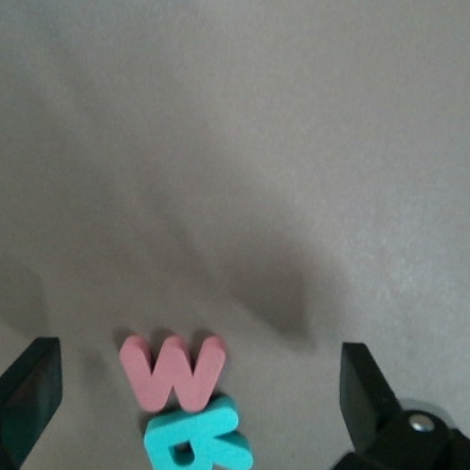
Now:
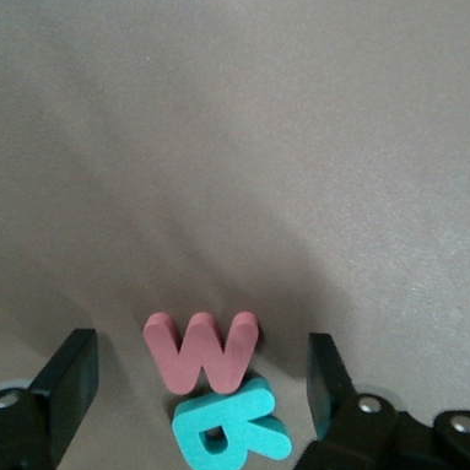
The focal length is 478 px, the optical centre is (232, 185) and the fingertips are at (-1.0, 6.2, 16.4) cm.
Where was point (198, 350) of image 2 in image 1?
[169, 372]
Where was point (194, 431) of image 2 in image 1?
[164, 445]
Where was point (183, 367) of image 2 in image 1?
[155, 386]
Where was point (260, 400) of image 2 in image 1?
[225, 418]
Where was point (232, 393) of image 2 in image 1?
[200, 411]
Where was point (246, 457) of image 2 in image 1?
out of view
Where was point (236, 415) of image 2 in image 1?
[203, 431]
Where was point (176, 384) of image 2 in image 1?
[148, 402]
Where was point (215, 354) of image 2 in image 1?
[185, 375]
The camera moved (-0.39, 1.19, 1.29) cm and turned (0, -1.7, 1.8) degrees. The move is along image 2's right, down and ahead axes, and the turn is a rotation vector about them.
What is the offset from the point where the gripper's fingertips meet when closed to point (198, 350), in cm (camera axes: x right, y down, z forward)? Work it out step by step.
Same point in image 1: (169, 372)
Lens distortion: small
Without the rotation = (169, 372) rotated by (0, 1.7, -1.8) degrees = (189, 373)
Shift in y = 373 - 350 = 23 px
Pixels from centre = 373 - 185 = 188 px
Depth = (focal length * move down - pixels from centre * move ahead) / shift = (478 * 1.19 - 188 * 1.29) / 23 = (568.82 - 242.52) / 23 = 326.3 / 23 = 14.2 cm
Right of the camera = (x - centre x) * depth / focal length = (198 - 232) * 14.2 / 478 = -1.0 cm
Down from the camera = (y - centre y) * depth / focal length = (350 - 185) * 14.2 / 478 = 4.9 cm
Offset = (right, down, depth) - fingertips = (-1.0, 4.9, 14.2) - (-1.0, 6.2, 16.4) = (0.0, -1.3, -2.2) cm
Would the fingertips close on that exact spot? maybe
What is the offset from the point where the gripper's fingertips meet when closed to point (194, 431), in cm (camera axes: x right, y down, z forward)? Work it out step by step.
Same point in image 1: (164, 445)
Lens distortion: small
Without the rotation = (164, 445) rotated by (0, 1.7, -1.8) degrees = (187, 446)
Shift in y = 446 - 431 = 15 px
Pixels from centre = 446 - 185 = 261 px
Depth = (focal length * move down - pixels from centre * move ahead) / shift = (478 * 1.19 - 261 * 1.29) / 15 = (568.82 - 336.69) / 15 = 232.13 / 15 = 15.5 cm
Right of the camera = (x - centre x) * depth / focal length = (194 - 232) * 15.5 / 478 = -1.2 cm
Down from the camera = (y - centre y) * depth / focal length = (431 - 185) * 15.5 / 478 = 8.0 cm
Offset = (right, down, depth) - fingertips = (-1.2, 8.0, 15.5) - (-1.0, 6.2, 16.4) = (-0.2, 1.8, -0.9) cm
Would the fingertips close on that exact spot? maybe
